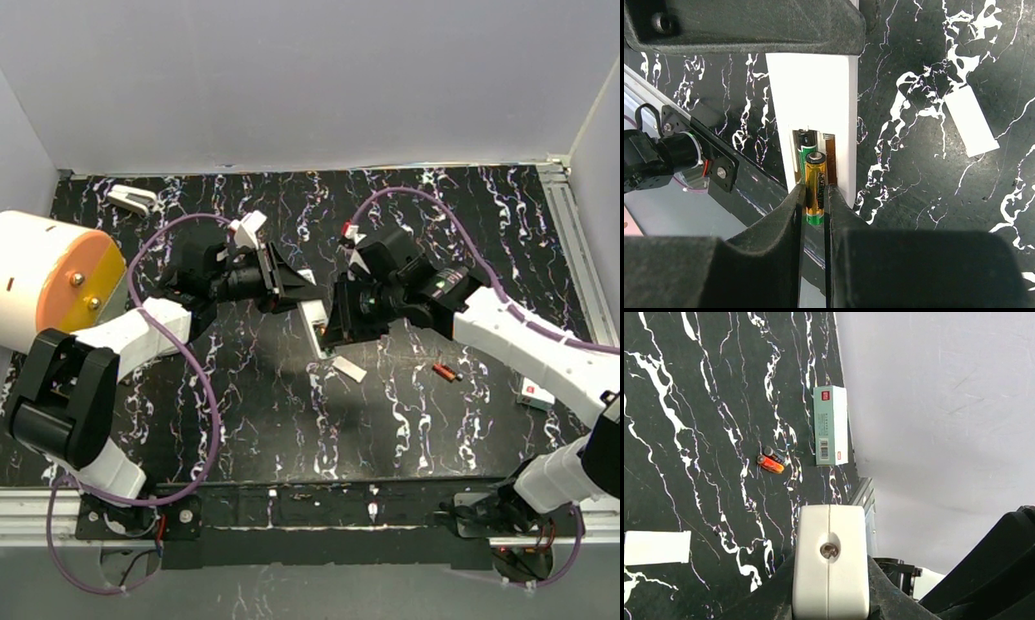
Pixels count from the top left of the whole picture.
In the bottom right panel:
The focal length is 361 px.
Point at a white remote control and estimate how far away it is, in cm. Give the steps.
Position in the image: (828, 531)
Edge pixels: (791, 607), (869, 607)
Span in pixels = 869 - 791 = 78 px
Real span: about 2.0 cm
Distance = focal length * real span / span in pixels = 361 * 2.0 / 78 = 9.3 cm
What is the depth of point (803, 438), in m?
0.493
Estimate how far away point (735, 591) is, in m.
0.368
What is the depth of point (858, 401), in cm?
71.4
